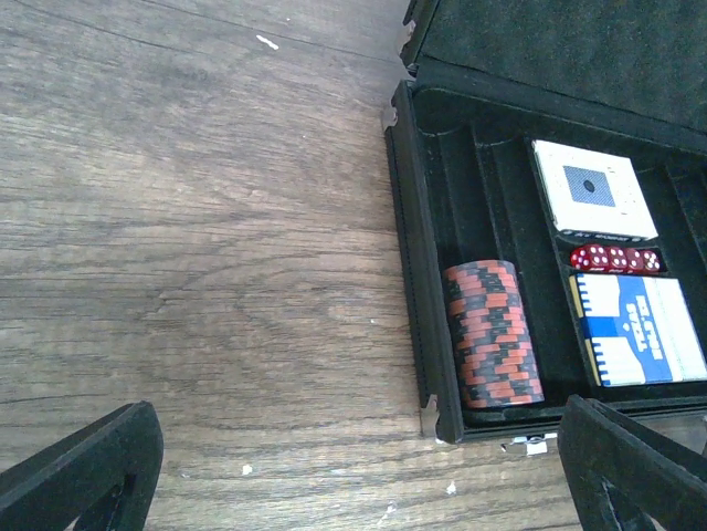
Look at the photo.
Q: Would the gripper have to move left or right to meet the black case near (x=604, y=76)?
A: right
Q: How far forward along the approach axis does the black case sit relative to the gripper's fingertips? In millimetres, please. No need to be exact. Just the number.
A: 259
